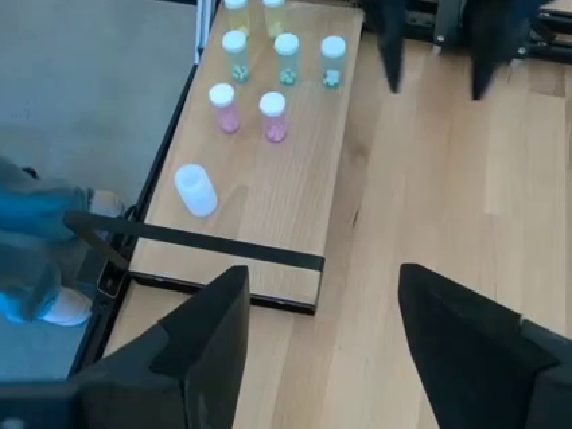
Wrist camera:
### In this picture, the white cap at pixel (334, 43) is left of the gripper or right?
right

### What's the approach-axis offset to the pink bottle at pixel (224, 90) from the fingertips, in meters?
~0.382 meters

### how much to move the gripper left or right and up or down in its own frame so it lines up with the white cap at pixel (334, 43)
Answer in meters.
0.041 meters to the right, 0.059 meters up

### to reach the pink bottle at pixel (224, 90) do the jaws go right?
no

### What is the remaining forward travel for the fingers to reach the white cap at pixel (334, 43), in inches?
~17.4 inches

